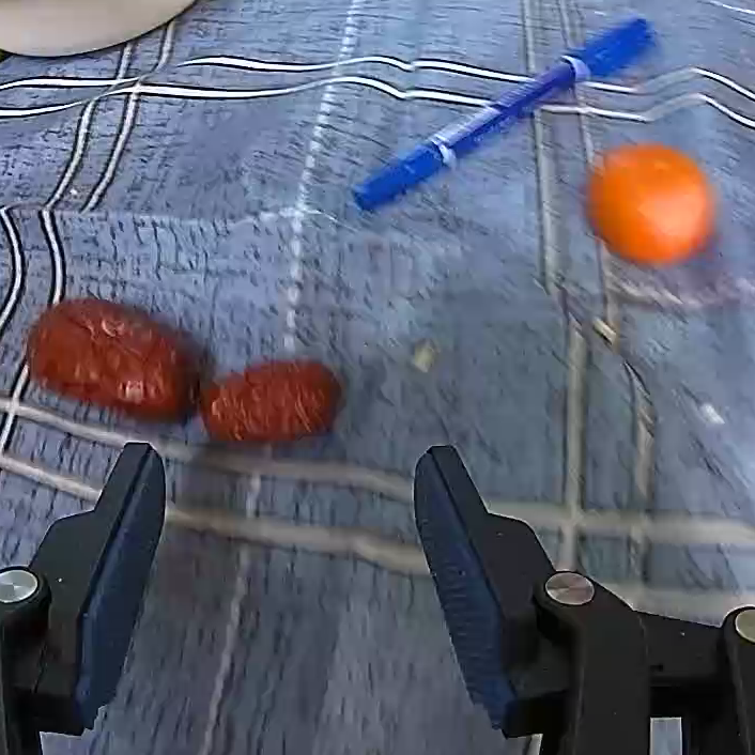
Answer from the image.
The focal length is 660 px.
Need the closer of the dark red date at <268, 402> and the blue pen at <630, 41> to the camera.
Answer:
The dark red date is nearer the lens.
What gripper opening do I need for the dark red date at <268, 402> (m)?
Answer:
I'd say 0.017 metres.
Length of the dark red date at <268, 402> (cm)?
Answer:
I'd put the dark red date at <268, 402> at 3.0 centimetres.
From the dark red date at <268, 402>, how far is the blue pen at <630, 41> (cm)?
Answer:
Around 18.3 centimetres.
